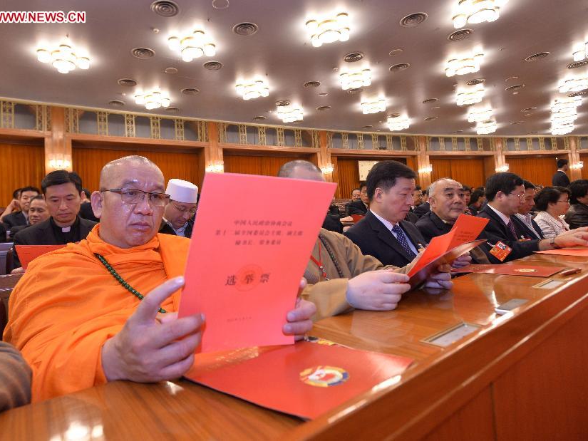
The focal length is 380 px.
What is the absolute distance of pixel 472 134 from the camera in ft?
43.2

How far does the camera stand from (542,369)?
0.80 metres

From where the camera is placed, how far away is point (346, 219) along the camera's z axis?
5950mm

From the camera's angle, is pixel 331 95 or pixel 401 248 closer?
pixel 401 248

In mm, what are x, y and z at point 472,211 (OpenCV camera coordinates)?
(2561, -123, 5475)

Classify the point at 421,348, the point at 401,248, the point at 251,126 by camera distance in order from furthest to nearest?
the point at 251,126 → the point at 401,248 → the point at 421,348

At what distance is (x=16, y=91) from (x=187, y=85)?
9.97 feet

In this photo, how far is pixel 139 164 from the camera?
1321mm

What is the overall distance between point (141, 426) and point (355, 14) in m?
5.47

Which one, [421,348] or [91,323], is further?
[91,323]

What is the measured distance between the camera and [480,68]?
280 inches

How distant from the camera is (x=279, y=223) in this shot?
0.56 metres

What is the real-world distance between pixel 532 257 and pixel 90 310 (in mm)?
1784

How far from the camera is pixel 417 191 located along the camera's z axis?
678 cm

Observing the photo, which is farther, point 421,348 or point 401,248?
point 401,248

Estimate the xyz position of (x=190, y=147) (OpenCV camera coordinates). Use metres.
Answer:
(-2.52, -1.79, 9.30)

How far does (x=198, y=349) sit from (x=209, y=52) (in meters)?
5.55

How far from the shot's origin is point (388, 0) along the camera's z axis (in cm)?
466

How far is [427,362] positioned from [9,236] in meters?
4.41

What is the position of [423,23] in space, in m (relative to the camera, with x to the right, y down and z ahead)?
(1.81, -2.75, 5.32)

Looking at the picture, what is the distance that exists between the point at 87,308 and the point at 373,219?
1.63 m

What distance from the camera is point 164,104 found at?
749cm

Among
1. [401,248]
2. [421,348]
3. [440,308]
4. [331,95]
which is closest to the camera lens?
[421,348]
